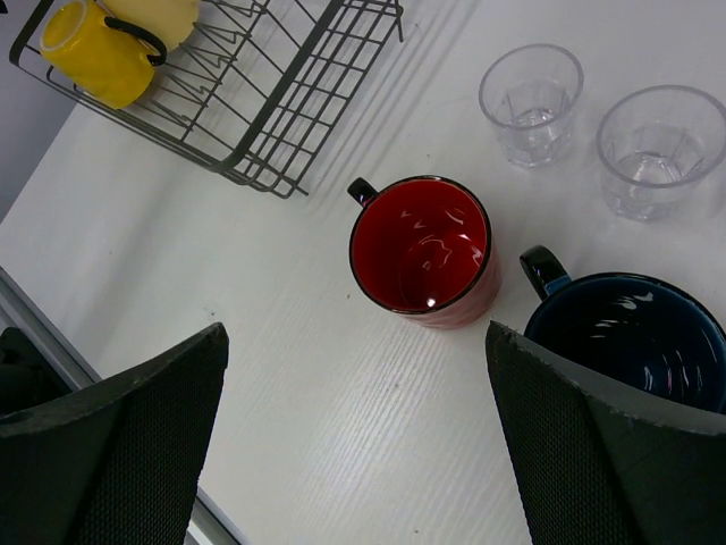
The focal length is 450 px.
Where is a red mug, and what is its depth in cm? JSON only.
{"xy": [424, 261], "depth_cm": 34.4}
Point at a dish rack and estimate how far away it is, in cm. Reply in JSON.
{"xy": [247, 99], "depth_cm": 48.0}
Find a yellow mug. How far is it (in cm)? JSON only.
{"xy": [89, 44], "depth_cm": 46.2}
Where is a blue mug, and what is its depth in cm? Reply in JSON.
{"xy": [633, 328], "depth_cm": 25.0}
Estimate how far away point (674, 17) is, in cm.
32.7
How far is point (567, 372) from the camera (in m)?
0.099
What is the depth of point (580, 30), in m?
0.354
